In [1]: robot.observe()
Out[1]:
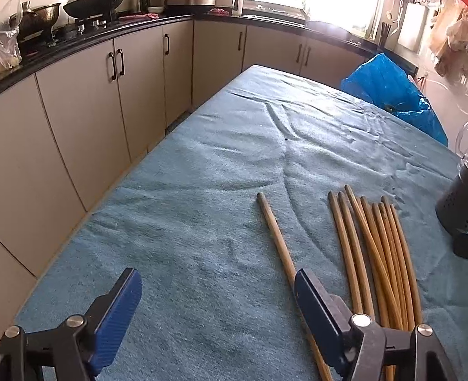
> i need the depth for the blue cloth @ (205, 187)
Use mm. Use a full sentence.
From the viewpoint of this photo, the blue cloth @ (205, 187) is 233 millimetres away.
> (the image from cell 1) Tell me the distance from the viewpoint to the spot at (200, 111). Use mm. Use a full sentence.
The z-distance from the camera to the spot at (200, 111) is 343 millimetres.
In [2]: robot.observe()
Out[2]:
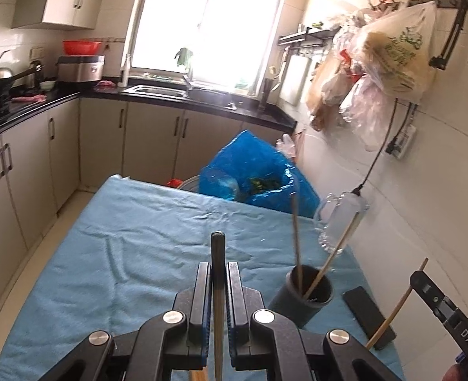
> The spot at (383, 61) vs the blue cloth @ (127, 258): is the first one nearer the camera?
no
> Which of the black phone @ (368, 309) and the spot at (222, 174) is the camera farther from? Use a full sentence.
From the camera's viewpoint, the farther of the black phone @ (368, 309) and the spot at (222, 174) is the spot at (222, 174).
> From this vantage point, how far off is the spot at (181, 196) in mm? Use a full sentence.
Along the camera's viewing axis, the spot at (181, 196) is 620 millimetres out.
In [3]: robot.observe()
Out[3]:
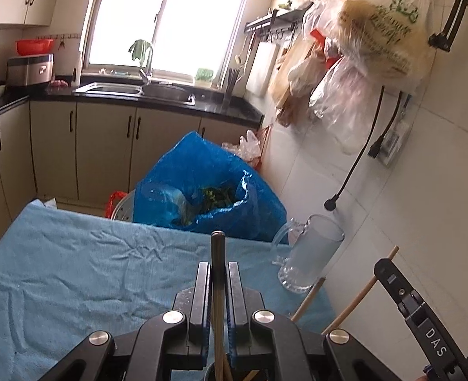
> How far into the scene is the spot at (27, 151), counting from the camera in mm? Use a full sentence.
The photo places the spot at (27, 151) at a depth of 1101 millimetres.
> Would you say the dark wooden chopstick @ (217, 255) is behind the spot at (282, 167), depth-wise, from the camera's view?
no
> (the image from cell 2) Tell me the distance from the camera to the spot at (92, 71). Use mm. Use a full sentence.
In camera coordinates, the spot at (92, 71) has a depth of 1227 millimetres.
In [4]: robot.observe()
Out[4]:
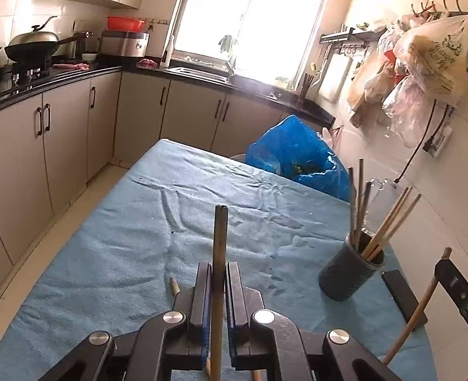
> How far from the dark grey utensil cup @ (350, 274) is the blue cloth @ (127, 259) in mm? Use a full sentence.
The 3D distance between the blue cloth @ (127, 259) and the dark grey utensil cup @ (350, 274) comes to 332 millimetres.
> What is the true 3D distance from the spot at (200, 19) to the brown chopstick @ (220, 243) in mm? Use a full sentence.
The distance separating the spot at (200, 19) and the brown chopstick @ (220, 243) is roughly 2225 millimetres.
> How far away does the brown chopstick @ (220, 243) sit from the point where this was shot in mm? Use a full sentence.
The photo places the brown chopstick @ (220, 243) at a depth of 115 millimetres.
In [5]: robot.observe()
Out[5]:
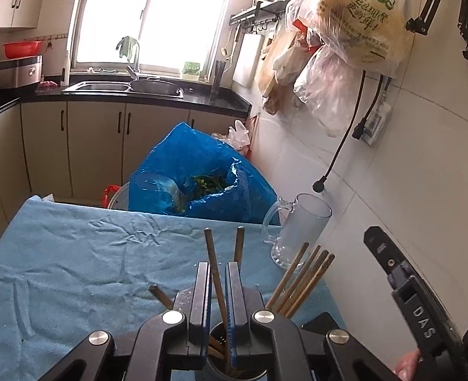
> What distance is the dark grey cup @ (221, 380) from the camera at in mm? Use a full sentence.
The dark grey cup @ (221, 380) lies at roughly 201 millimetres from the camera.
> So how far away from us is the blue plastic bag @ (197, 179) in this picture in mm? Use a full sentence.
The distance between the camera and the blue plastic bag @ (197, 179) comes out to 820 millimetres.
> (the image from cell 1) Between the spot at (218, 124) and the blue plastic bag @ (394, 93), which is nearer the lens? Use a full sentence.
Between the spot at (218, 124) and the blue plastic bag @ (394, 93), the nearer to the camera turns out to be the spot at (218, 124).
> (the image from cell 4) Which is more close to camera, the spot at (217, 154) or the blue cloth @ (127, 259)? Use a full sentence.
From the camera's viewpoint, the closer of the spot at (217, 154) and the blue cloth @ (127, 259) is the blue cloth @ (127, 259).
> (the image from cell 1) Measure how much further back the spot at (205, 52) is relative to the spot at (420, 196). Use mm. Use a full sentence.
Depth-wise, the spot at (205, 52) exceeds the spot at (420, 196) by 1142 millimetres.
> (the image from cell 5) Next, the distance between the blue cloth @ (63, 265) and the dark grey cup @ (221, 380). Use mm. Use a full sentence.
The blue cloth @ (63, 265) and the dark grey cup @ (221, 380) are 326 millimetres apart.
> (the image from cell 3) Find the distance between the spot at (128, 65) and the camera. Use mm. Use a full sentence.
Relative to the camera, the spot at (128, 65) sits at a depth of 1604 millimetres.
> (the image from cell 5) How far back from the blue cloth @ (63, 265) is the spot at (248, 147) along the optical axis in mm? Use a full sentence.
The front-to-back separation from the blue cloth @ (63, 265) back to the spot at (248, 147) is 967 millimetres.
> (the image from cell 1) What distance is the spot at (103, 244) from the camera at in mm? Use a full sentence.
From where the picture was taken, the spot at (103, 244) is about 173 millimetres away.
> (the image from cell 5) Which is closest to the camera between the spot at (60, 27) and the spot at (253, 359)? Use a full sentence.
Out of the spot at (60, 27) and the spot at (253, 359), closest to the camera is the spot at (253, 359).
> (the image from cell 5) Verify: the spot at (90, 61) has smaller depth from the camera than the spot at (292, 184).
no
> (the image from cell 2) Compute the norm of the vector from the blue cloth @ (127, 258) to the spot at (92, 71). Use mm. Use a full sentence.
Measured point to point, the blue cloth @ (127, 258) and the spot at (92, 71) are 1421 millimetres apart.
